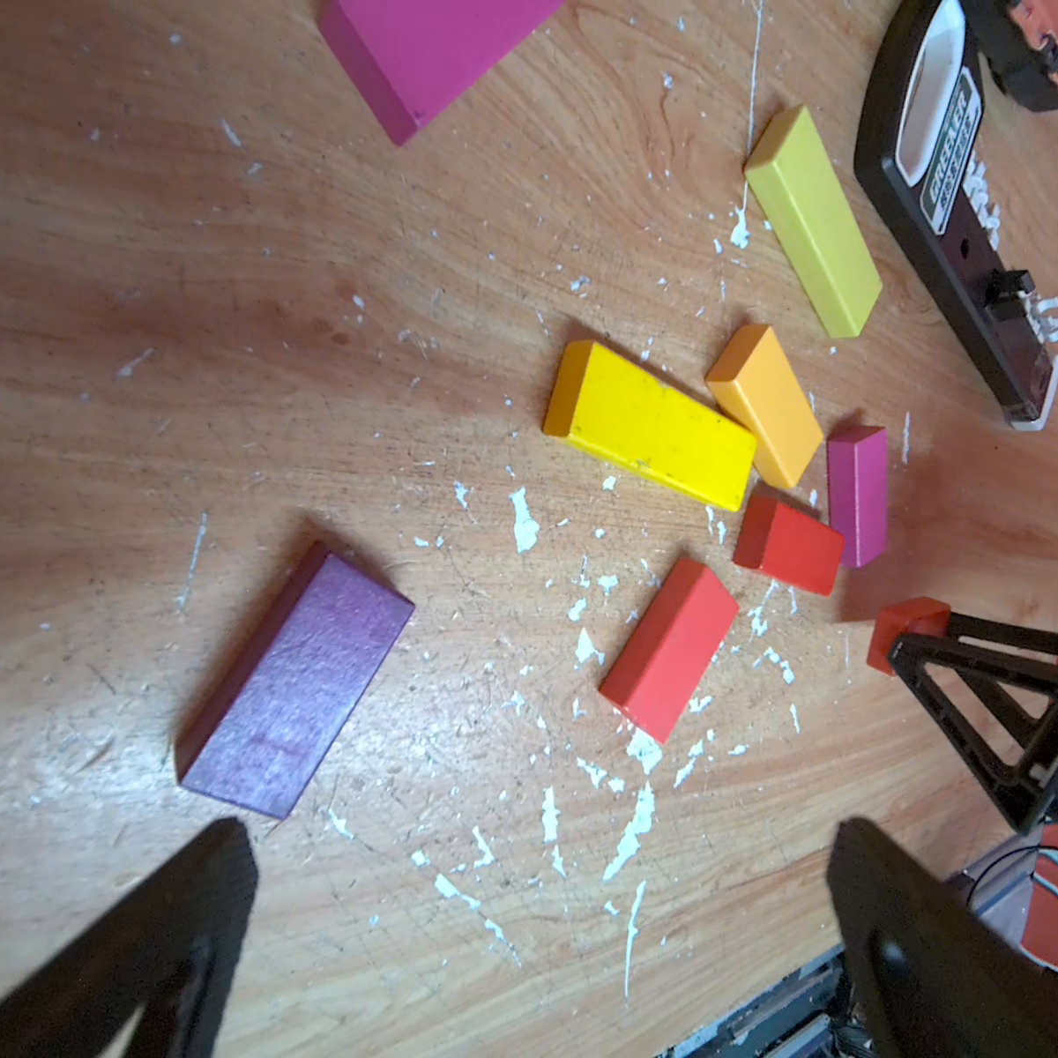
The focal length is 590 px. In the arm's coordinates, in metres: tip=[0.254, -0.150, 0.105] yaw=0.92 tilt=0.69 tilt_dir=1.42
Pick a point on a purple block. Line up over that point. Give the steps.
Purple block: pixel (297, 683)
Spot straight below the gripper: (371, 680)
Error right in the image ~ -0.018 m
Error up in the image ~ 0.004 m
Image right, in the arm's axes = (cos(yaw), sin(yaw)) = (cos(0.92), sin(0.92)) = (0.606, 0.796)
Image up, in the arm's axes = (-sin(yaw), cos(yaw)) = (-0.796, 0.606)
Move = error right * image right + error up * image up = -0.018 * (0.606, 0.796) + 0.004 * (-0.796, 0.606) = (-0.014, -0.012) m
Goal = tip + move = (0.254, -0.150) + (-0.014, -0.012) = (0.240, -0.162) m
Distance to move = sqrt((-0.014)**2 + (-0.012)**2) = 0.018 m
Lined up to begin with (within 0.02 m)? 0.018 < 0.02, so yes
